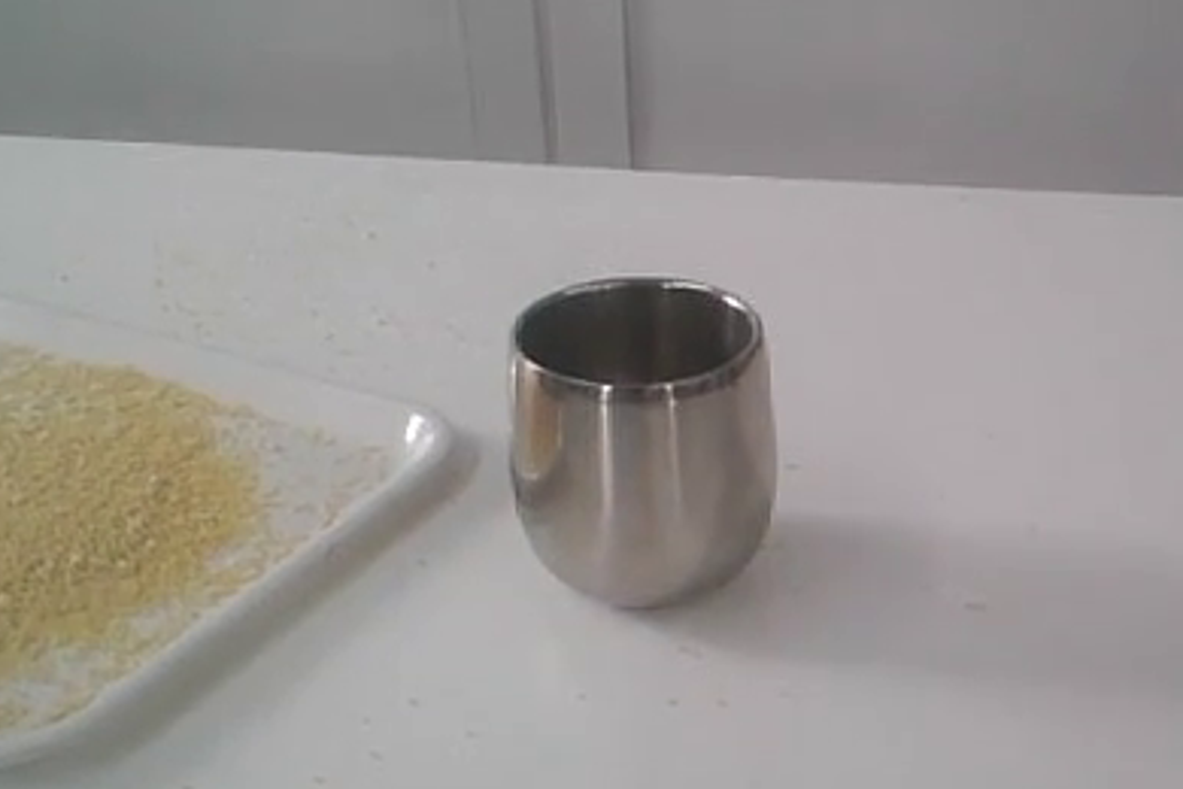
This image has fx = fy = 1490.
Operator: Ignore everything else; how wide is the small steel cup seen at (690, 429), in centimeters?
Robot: The physical width of the small steel cup seen at (690, 429) comes out to 7.9 cm.
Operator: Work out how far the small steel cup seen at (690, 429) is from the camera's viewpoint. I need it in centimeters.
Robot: The depth of the small steel cup seen at (690, 429) is 42.4 cm.
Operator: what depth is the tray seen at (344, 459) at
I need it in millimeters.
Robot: Along the camera's viewing axis, the tray seen at (344, 459) is 531 mm out.
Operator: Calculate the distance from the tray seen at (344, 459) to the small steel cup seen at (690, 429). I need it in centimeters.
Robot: The segment joining the tray seen at (344, 459) and the small steel cup seen at (690, 429) has a length of 16.7 cm.
